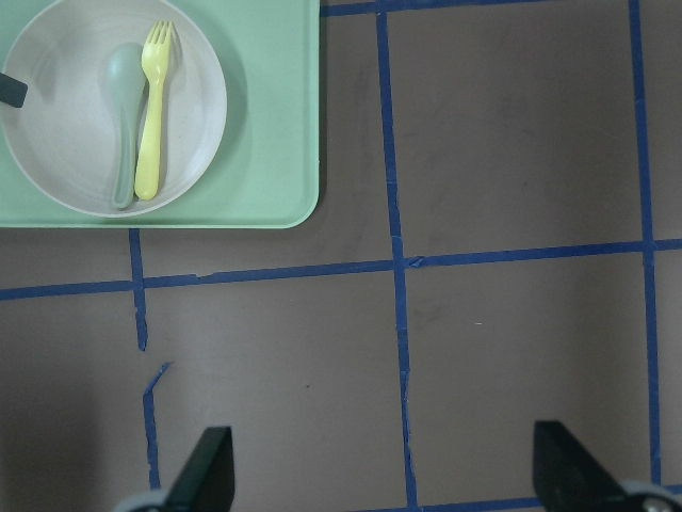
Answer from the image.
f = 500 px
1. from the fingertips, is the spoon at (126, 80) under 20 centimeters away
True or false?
False
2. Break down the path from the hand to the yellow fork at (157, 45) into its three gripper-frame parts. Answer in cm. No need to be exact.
18 left; 22 up; 30 forward
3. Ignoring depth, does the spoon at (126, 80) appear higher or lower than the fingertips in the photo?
Higher
